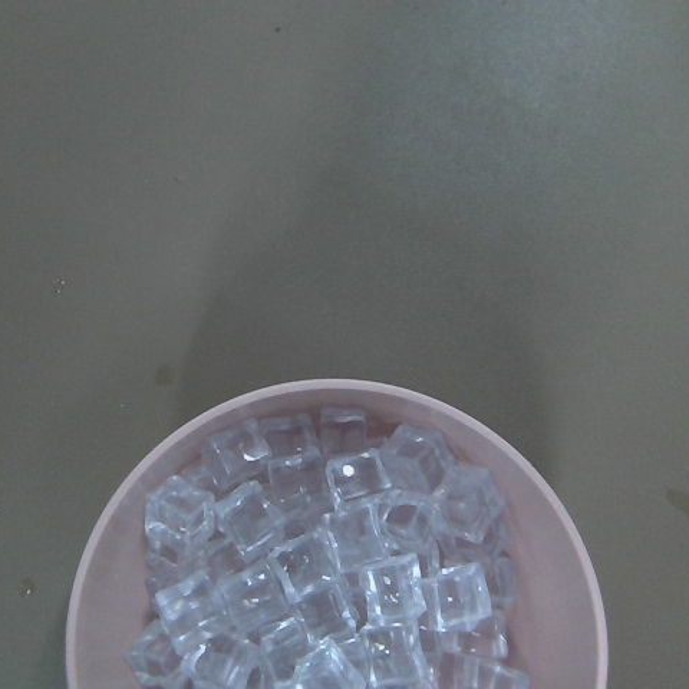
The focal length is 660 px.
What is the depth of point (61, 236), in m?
0.351
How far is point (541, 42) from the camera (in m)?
0.349
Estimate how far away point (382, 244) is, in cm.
34.7
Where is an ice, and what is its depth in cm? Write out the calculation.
Location: (389, 582)
Opposite edges: (387, 559), (398, 622)
Size in the image = sqrt((398 - 387)^2 + (622 - 559)^2) = 64 px
Physical size: about 2.7 cm
Distance = focal length * physical size / size in the image = 660 * 2.7 / 64 = 27.8 cm
